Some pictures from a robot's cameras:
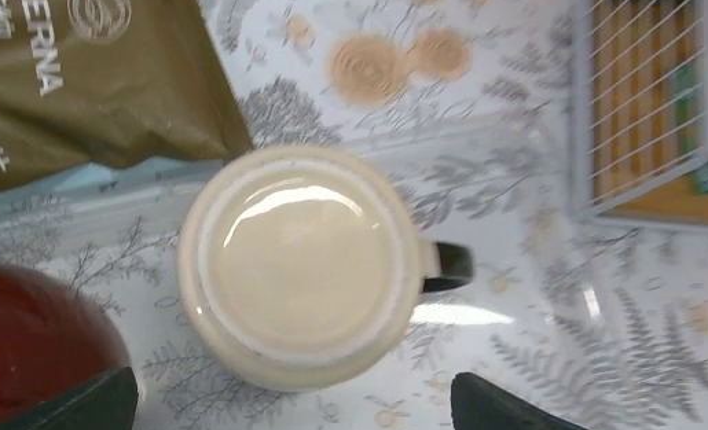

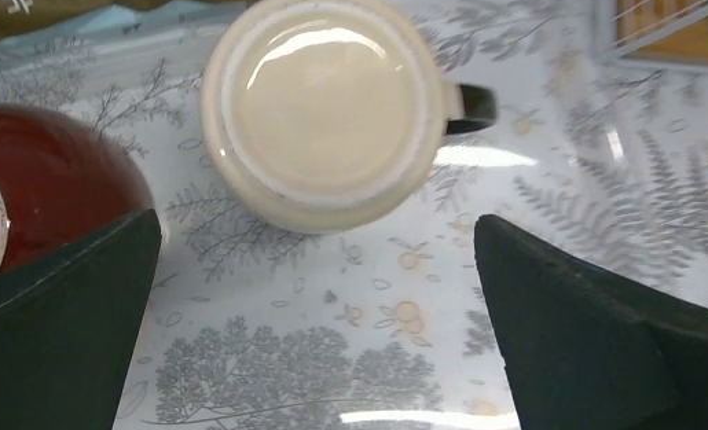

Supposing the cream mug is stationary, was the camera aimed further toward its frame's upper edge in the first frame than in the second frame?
yes
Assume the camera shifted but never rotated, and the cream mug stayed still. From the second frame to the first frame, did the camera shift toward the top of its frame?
yes
